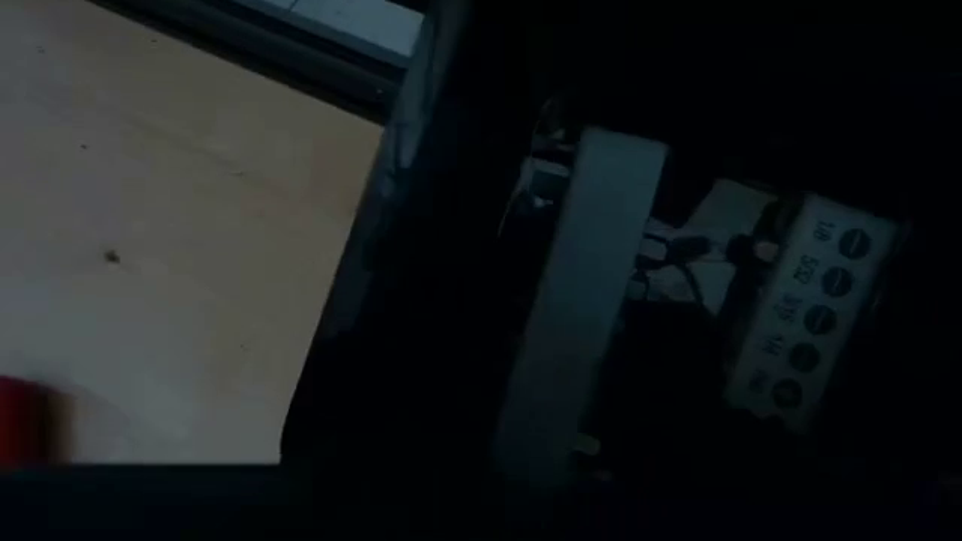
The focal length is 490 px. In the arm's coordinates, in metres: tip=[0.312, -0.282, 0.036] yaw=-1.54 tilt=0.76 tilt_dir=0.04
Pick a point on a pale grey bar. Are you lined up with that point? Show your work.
Pale grey bar: at (579, 301)
Spot straight below the gripper: (531, 355)
Gap right in the picture ≈ 0.006 m
Gap up in the picture ≈ 0.002 m
Picture right, in the arm's axes = (cos(yaw), sin(yaw)) = (cos(-1.54), sin(-1.54)) = (0.031, -1.000)
Picture up, in the arm's axes = (-sin(yaw), cos(yaw)) = (1.000, 0.031)
Move = gap right · picture right + gap up · picture up = 0.006 · (0.031, -1.000) + 0.002 · (1.000, 0.031) = (0.002, -0.006) m
New position = tip + move = (0.312, -0.282) + (0.002, -0.006) = (0.314, -0.288) m
Length of the move = √(0.002² + (-0.006)²) = 0.006 m
Lined up (within 0.02 m)? 0.006 < 0.02, so yes
